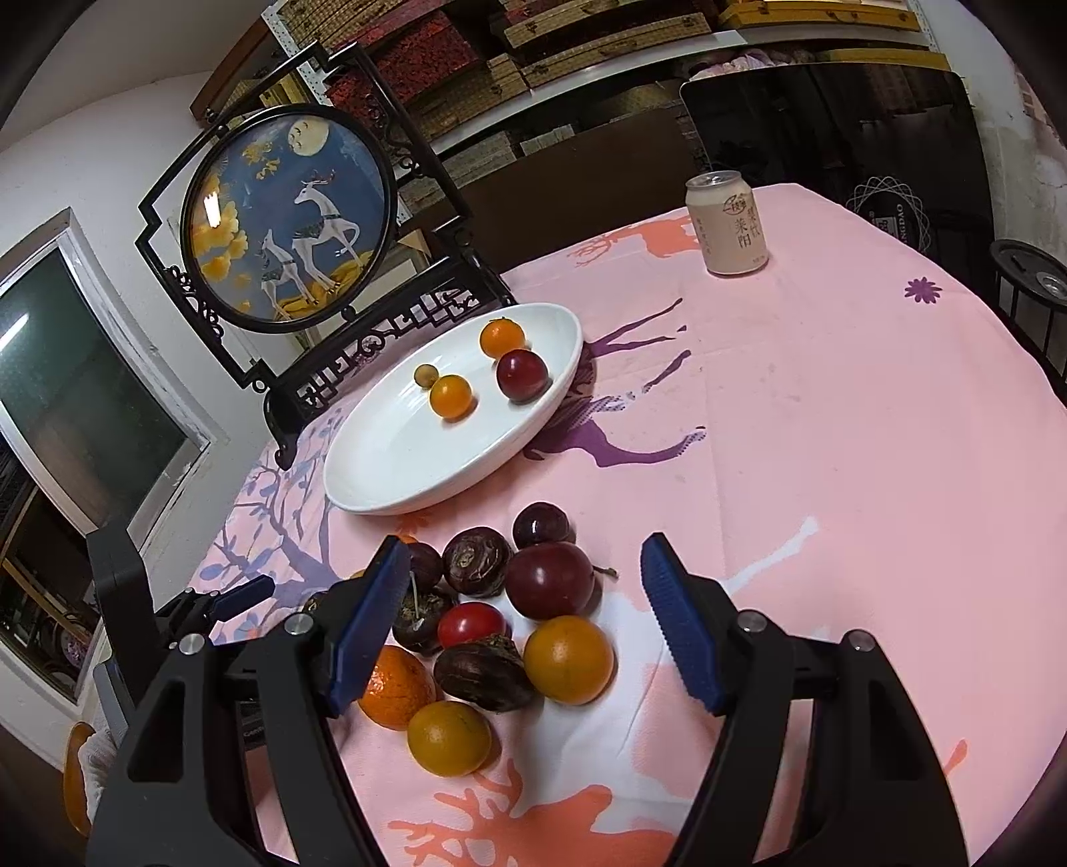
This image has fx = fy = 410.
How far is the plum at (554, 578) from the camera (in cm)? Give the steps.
Actual size ~ 4.0 cm
Edges: (505, 587), (595, 572)
Size in the image = sqrt((595 - 505)**2 + (587 - 572)**2) = 91 px
Distance = focal length * actual size / size in the image = 410 * 4.0 / 91 = 18.0 cm
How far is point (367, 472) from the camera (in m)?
0.352
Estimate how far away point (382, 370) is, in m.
0.556
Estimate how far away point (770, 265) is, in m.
0.307
